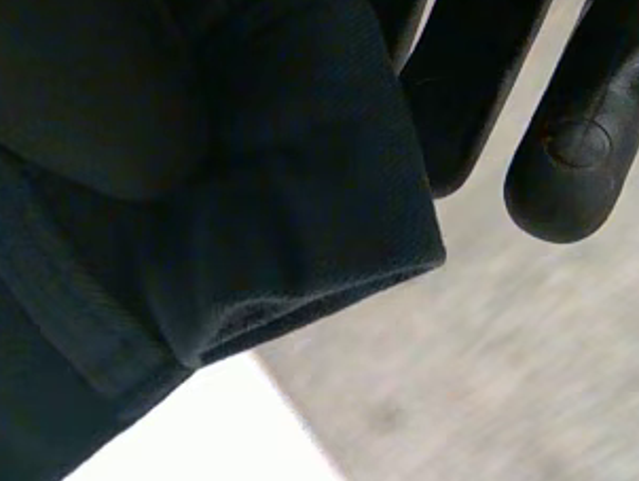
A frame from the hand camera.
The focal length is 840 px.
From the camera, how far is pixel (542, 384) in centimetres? 66.6 centimetres
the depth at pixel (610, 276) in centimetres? 64.3 centimetres
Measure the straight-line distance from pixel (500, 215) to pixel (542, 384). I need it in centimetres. 13.8 centimetres
